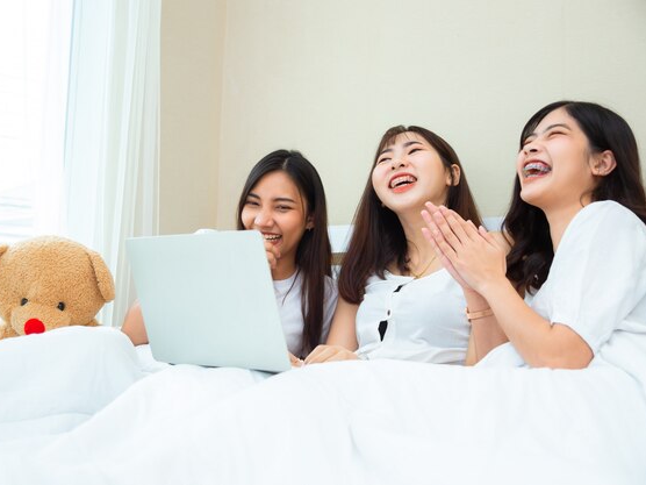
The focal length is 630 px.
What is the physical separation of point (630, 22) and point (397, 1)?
2.73 feet

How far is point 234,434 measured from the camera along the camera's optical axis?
76 centimetres

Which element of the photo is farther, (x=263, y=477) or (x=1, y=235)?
(x=1, y=235)

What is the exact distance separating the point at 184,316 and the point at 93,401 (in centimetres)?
23

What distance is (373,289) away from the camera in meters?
1.76

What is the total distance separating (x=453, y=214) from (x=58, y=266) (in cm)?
102

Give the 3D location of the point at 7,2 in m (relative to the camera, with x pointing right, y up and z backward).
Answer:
(-1.13, 0.86, -2.24)

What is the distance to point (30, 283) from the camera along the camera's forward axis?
161 cm

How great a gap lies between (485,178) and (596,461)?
4.57ft

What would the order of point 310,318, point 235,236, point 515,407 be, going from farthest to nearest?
point 310,318 > point 235,236 > point 515,407

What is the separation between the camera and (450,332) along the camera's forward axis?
159 cm

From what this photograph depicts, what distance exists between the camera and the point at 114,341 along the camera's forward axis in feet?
3.86

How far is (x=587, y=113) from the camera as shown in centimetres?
148

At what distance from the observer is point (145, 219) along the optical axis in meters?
2.46

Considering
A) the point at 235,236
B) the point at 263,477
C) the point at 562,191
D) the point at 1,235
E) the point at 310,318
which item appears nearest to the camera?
the point at 263,477

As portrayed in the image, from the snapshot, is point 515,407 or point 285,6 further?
point 285,6

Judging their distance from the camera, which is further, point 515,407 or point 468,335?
point 468,335

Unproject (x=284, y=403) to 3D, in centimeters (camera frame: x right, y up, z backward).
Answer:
(-5, -21, -81)

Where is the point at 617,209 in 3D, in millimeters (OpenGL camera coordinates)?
(579, 64, -1249)

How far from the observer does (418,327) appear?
159 cm

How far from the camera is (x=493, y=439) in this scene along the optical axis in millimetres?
790

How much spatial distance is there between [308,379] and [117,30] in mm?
1975

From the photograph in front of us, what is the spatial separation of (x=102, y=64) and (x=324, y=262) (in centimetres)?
126
